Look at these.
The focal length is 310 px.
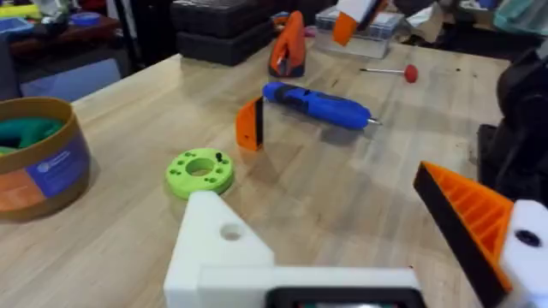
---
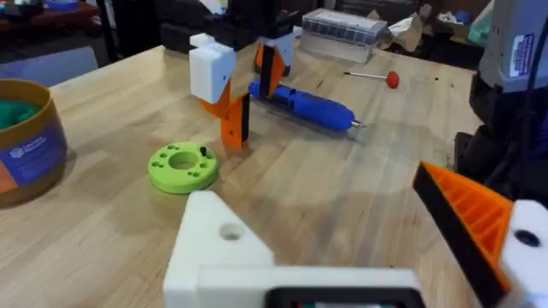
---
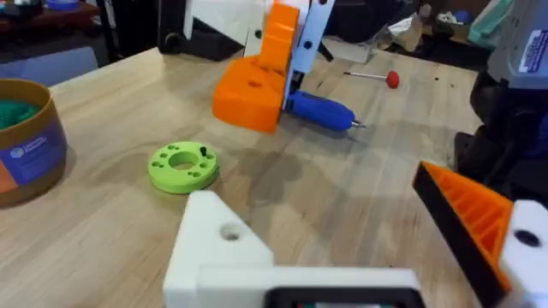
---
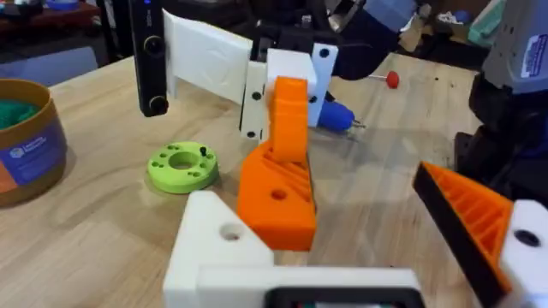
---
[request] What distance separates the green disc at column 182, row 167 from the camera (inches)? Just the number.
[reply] 16.8
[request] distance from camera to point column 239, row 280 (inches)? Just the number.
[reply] 3.9
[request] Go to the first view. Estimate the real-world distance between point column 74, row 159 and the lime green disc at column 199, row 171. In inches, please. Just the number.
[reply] 5.9
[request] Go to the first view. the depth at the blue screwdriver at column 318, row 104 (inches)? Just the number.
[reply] 20.8
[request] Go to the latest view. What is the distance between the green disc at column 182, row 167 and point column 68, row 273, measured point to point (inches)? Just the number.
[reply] 7.0
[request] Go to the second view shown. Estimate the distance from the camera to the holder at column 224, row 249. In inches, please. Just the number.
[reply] 4.9
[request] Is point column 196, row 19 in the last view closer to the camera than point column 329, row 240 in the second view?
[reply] no
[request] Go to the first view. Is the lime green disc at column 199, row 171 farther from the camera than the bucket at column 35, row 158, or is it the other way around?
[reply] lime green disc
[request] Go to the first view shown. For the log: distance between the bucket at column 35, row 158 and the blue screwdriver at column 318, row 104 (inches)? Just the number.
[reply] 15.5
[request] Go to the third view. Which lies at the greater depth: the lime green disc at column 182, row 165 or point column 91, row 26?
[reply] point column 91, row 26
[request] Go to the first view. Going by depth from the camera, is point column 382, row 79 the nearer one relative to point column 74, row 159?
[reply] no
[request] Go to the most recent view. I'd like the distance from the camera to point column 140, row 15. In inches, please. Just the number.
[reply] 10.6
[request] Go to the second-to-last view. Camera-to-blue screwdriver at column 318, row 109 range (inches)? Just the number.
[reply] 20.4
